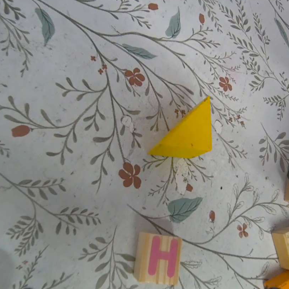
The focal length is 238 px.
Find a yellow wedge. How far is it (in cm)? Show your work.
Pixel: (185, 135)
Edge pixels: (177, 123), (206, 152)
Size in pixels = √((206 - 177)² + (152 - 123)²) = 41 px
Physical size ≈ 2.9 cm
Depth = focal length · physical size / size in pixels = 238 · 2.9 / 41 = 16.8 cm
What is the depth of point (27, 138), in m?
0.160
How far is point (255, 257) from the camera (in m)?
0.208
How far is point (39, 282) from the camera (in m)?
0.149
